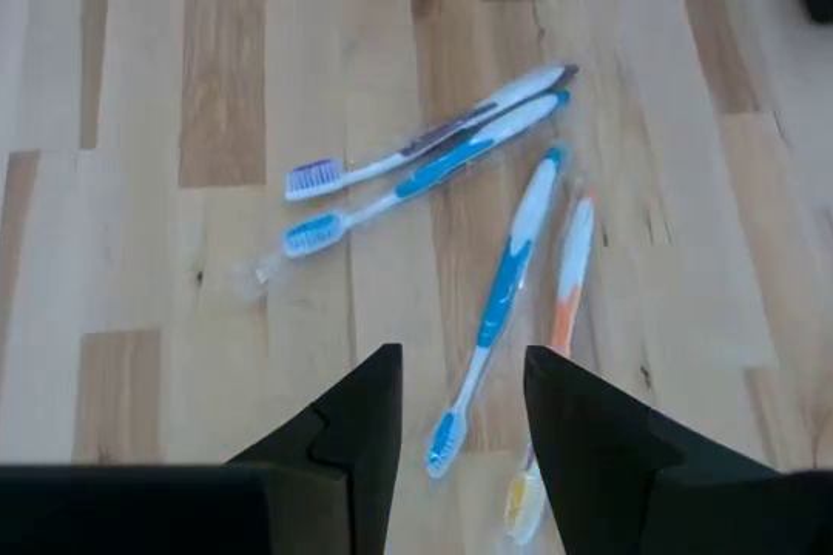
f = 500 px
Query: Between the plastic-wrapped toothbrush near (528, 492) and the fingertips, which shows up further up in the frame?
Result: The fingertips are further up in the frame.
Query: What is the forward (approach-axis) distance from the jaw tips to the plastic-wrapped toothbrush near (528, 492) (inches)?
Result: Approximately 3.5 in.
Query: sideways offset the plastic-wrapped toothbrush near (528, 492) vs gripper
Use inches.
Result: Around 1.7 in to the right.
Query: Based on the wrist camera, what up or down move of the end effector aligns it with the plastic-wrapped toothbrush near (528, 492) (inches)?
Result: 4.8 in down in the wrist view.
